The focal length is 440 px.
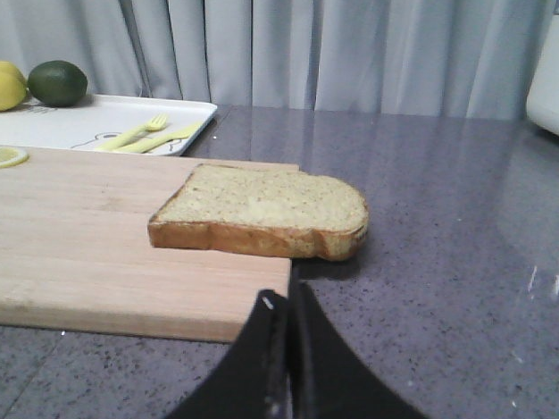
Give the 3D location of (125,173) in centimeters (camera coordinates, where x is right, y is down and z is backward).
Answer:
(-13.9, -3.2, -39.7)

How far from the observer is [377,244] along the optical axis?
337mm

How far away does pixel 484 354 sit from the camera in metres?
0.234

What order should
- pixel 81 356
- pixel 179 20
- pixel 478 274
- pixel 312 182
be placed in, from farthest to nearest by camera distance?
pixel 179 20
pixel 312 182
pixel 478 274
pixel 81 356

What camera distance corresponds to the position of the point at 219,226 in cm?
27.7

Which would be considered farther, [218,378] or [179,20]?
[179,20]

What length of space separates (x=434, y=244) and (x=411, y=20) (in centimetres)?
46.7

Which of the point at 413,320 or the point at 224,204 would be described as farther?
the point at 224,204

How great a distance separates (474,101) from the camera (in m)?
0.729

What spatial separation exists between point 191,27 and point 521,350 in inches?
25.67

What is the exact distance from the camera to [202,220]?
0.918ft

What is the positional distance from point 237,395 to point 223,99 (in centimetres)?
72.7

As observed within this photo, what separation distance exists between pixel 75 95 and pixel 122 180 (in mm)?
347

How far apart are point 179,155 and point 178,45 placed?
12.77 inches

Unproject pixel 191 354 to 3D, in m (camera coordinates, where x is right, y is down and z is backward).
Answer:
(-0.044, 0.073, -0.224)

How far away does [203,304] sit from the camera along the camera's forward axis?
0.769ft

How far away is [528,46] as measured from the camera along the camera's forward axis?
0.676 meters

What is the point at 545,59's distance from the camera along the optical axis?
2.004 feet

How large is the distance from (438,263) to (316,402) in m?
0.272

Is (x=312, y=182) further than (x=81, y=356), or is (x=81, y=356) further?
(x=312, y=182)

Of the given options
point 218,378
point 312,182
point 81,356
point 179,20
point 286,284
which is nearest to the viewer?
point 218,378

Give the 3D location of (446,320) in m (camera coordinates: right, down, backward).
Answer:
(0.097, 0.064, -0.258)

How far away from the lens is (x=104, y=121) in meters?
0.597
